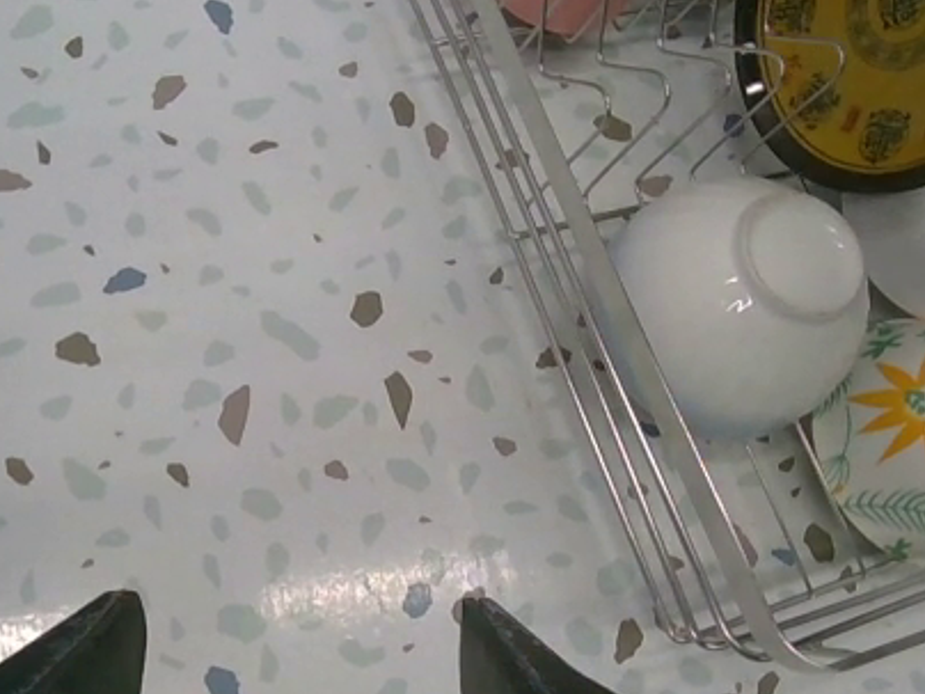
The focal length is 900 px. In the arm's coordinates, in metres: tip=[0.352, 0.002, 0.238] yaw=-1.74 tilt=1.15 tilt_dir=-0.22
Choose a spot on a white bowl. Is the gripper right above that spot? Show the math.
White bowl: at (738, 269)
Going straight down, the gripper lands at: (251, 690)
Gap right in the image ≈ 0.180 m
Gap up in the image ≈ 0.154 m
Image right, in the arm's axes = (cos(yaw), sin(yaw)) = (cos(-1.74), sin(-1.74)) = (-0.168, -0.986)
Image up, in the arm's axes = (-sin(yaw), cos(yaw)) = (0.986, -0.168)
Move = gap right · image right + gap up · image up = 0.180 · (-0.168, -0.986) + 0.154 · (0.986, -0.168) = (0.122, -0.203) m
Target = tip + move = (0.352, 0.002) + (0.122, -0.203) = (0.474, -0.201) m
Distance to move = √(0.122² + (-0.203)²) = 0.237 m
Lined up (within 0.02 m)? 0.237 ≥ 0.02, so no
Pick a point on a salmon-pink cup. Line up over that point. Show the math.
Salmon-pink cup: at (575, 1)
Going straight down, the gripper lands at: (251, 690)
Gap right in the image ≈ 0.141 m
Gap up in the image ≈ 0.316 m
Image right, in the arm's axes = (cos(yaw), sin(yaw)) = (cos(-1.74), sin(-1.74)) = (-0.168, -0.986)
Image up, in the arm's axes = (-sin(yaw), cos(yaw)) = (0.986, -0.168)
Move = gap right · image right + gap up · image up = 0.141 · (-0.168, -0.986) + 0.316 · (0.986, -0.168) = (0.288, -0.192) m
Target = tip + move = (0.352, 0.002) + (0.288, -0.192) = (0.640, -0.190) m
Distance to move = √(0.288² + (-0.192)²) = 0.346 m
Already lined up (within 0.02 m)? 0.346 ≥ 0.02, so no
